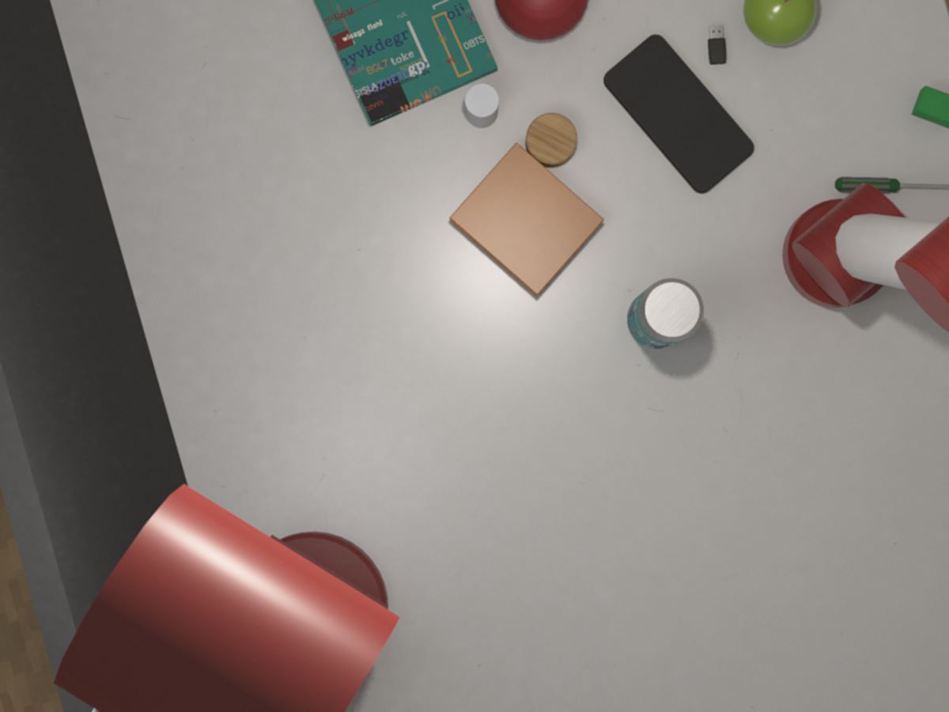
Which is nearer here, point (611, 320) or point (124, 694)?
point (124, 694)

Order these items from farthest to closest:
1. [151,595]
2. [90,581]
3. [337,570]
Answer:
[337,570]
[90,581]
[151,595]

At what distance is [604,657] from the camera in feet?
5.292

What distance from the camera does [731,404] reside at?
5.322ft

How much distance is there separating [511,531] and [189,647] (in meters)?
0.893

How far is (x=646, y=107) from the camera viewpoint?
5.331 feet

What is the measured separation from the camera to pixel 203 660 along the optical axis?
2.419ft

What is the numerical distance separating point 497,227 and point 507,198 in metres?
0.027

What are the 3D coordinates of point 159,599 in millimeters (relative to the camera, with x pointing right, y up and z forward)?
(-129, -99, 739)

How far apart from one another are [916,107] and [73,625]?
3.015 feet

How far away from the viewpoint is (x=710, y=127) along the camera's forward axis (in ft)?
5.328

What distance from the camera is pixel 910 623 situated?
1614 millimetres

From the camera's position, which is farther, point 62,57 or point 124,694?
point 62,57

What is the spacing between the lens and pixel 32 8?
153.6 centimetres

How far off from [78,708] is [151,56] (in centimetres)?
74.3

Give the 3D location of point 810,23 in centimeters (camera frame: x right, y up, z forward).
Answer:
(29.6, 29.3, 159.3)

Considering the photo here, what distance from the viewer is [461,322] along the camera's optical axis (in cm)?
162.5
